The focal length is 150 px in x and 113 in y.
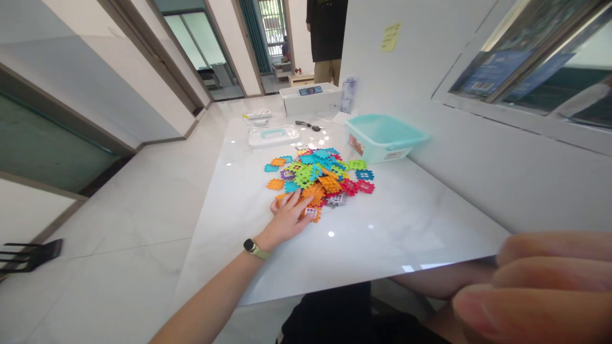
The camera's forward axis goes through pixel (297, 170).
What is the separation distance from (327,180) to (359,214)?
13.7 cm

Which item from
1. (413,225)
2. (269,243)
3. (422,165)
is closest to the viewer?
(269,243)

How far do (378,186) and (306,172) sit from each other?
218mm

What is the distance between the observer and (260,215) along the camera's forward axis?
1.335ft

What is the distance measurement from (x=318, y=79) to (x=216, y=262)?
6.962ft

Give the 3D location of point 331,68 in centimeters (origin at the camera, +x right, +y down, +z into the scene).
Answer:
(34.3, -137.5, 149.7)

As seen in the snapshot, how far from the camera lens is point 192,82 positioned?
285.1 cm

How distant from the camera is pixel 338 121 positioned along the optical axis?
0.781m

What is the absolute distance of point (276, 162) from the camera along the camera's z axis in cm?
56.5

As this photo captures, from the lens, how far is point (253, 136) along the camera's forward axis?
0.733 meters

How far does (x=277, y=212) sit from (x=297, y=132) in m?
0.521

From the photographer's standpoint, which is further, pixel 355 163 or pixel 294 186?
pixel 355 163

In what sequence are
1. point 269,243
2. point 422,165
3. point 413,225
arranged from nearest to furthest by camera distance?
1. point 269,243
2. point 413,225
3. point 422,165

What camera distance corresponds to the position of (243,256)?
28.6cm

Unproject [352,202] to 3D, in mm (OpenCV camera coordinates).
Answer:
(147, 113, 400)

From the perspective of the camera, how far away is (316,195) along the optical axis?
1.293 ft

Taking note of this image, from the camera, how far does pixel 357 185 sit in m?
0.434

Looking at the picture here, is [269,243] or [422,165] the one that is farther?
[422,165]

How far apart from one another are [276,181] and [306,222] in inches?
8.04

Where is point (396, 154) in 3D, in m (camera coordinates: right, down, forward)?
(0.321, -0.070, 0.484)

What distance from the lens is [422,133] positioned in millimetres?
438

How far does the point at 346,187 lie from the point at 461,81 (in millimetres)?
419

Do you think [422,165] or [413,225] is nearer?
[413,225]
